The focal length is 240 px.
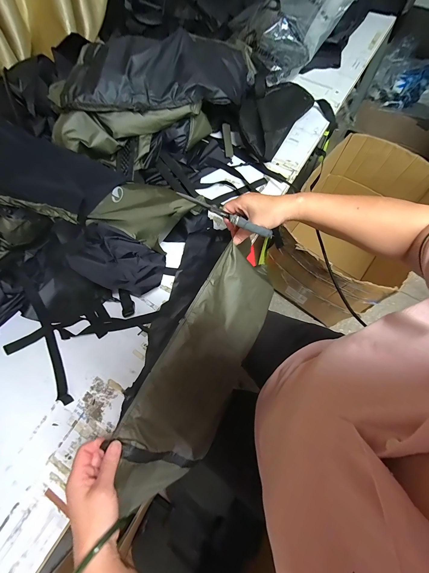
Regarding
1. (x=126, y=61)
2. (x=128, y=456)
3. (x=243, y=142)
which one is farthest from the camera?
(x=243, y=142)

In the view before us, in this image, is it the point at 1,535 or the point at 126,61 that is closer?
the point at 1,535

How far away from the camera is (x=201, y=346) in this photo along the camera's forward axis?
425 millimetres

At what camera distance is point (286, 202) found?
0.39 meters

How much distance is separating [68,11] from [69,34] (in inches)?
1.74

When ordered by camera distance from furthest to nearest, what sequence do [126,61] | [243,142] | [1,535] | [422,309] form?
[243,142], [126,61], [1,535], [422,309]

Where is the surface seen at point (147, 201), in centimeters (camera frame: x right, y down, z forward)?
(-13.3, -16.9, 48.2)

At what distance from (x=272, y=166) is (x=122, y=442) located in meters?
0.66

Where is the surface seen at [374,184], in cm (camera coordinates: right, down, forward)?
(73.4, -46.6, 110.8)

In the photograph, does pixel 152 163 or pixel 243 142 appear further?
pixel 243 142

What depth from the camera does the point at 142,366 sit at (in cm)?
47.2

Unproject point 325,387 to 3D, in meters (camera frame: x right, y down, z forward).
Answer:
(0.128, 0.116, 0.278)

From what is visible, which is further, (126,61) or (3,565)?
(126,61)

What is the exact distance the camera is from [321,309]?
1068 mm

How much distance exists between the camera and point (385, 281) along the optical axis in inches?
28.75

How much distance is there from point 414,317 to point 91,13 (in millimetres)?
1111

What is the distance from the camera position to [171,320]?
47.4 centimetres

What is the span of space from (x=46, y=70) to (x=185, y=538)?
1459 mm

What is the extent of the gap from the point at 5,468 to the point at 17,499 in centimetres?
5.4

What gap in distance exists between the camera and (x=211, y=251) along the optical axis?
1.643ft

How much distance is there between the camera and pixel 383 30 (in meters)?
0.81

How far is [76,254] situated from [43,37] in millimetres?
705

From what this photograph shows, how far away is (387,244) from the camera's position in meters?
0.36
